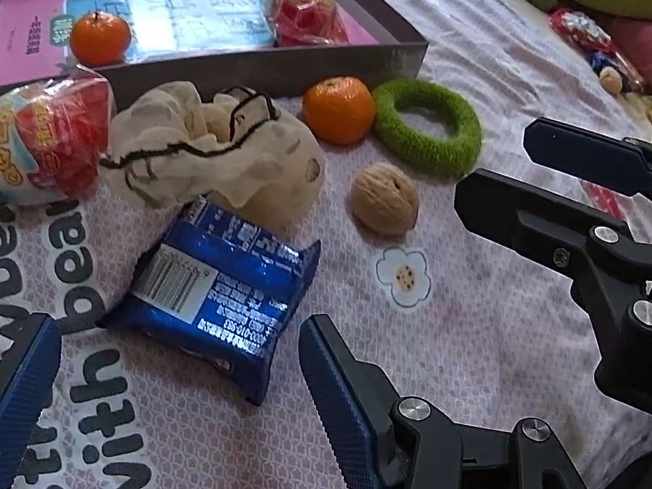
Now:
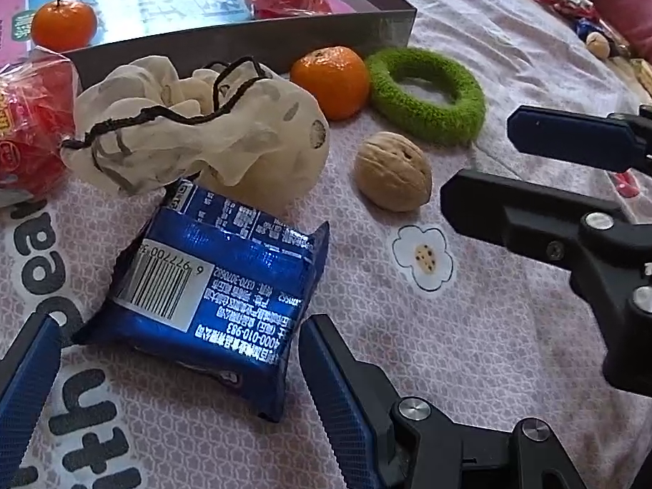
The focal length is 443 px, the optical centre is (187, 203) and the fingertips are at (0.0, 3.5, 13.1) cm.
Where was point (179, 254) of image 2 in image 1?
[190, 260]
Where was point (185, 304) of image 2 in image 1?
[191, 301]
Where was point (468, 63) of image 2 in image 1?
[474, 95]
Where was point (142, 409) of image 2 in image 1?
[149, 385]
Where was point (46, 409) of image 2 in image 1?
[68, 380]
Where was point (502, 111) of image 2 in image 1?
[502, 141]
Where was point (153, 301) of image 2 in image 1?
[165, 296]
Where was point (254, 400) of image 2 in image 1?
[242, 386]
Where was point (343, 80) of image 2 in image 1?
[349, 111]
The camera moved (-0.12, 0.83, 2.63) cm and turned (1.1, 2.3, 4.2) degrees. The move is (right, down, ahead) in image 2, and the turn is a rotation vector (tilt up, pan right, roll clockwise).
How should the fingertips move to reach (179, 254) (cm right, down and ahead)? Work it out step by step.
Match in image 1: (190, 260)
Lens distortion: small
Without the rotation = (190, 260) rotated by (-1.1, -2.3, -4.2) degrees = (177, 269)
Shift in y = 269 - 254 = 15 px
Pixels from centre = 269 - 203 = 66 px
Depth = (focal length * move down - pixels from centre * move ahead) / shift = (443 * 0.83 - 66 * 2.63) / 15 = (367.69 - 173.58) / 15 = 194.11 / 15 = 12.9 cm
Right of the camera = (x - centre x) * depth / focal length = (179 - 187) * 12.9 / 443 = -0.2 cm
Down from the camera = (y - centre y) * depth / focal length = (254 - 203) * 12.9 / 443 = 1.5 cm
From the fingertips = (right, down, depth) - fingertips = (-0.2, 1.5, 12.9) - (0.0, 3.5, 13.1) = (-0.2, -2.0, -0.2) cm
If I closed now, would that point be between the fingertips? no
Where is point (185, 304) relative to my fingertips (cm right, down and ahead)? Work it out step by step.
Match in image 1: (191, 301)
Lens distortion: small
Without the rotation = (191, 301) rotated by (-1.1, -2.3, -4.2) degrees = (181, 310)
Shift in y = 310 - 304 = 6 px, too small to triangulate
Depth by eye: about 13.0 cm
Right of the camera = (x - centre x) * depth / focal length = (185 - 187) * 13.0 / 443 = -0.1 cm
Down from the camera = (y - centre y) * depth / focal length = (304 - 203) * 13.0 / 443 = 3.0 cm
From the fingertips = (right, down, depth) - fingertips = (-0.1, 3.0, 13.0) - (0.0, 3.5, 13.1) = (-0.1, -0.5, -0.1) cm
If I closed now, would that point be between the fingertips? yes
